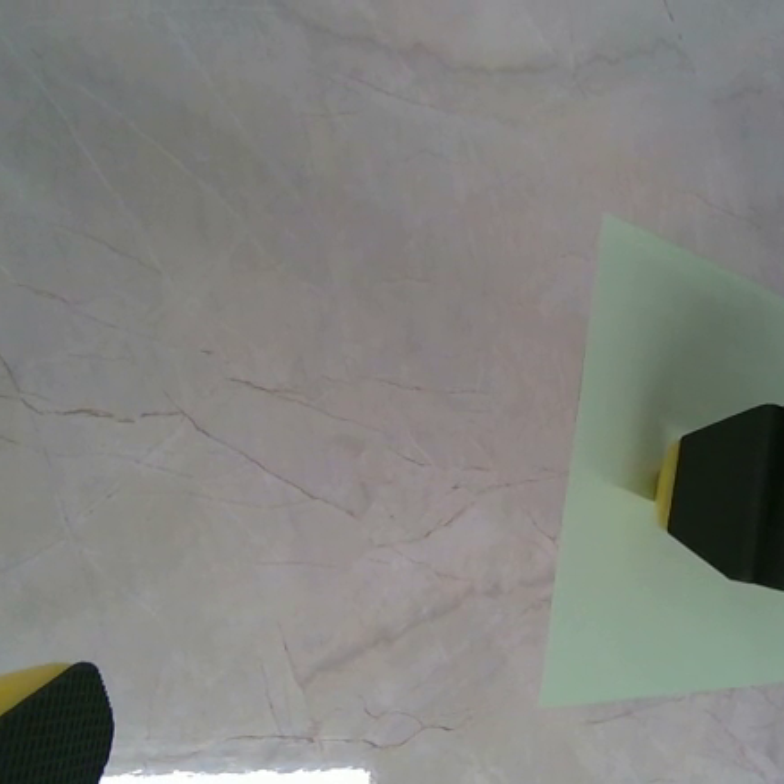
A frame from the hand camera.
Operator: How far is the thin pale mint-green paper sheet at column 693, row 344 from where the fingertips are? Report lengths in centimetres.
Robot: 25.0
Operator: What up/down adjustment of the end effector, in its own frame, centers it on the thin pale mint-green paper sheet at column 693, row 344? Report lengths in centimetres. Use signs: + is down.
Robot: 2.7
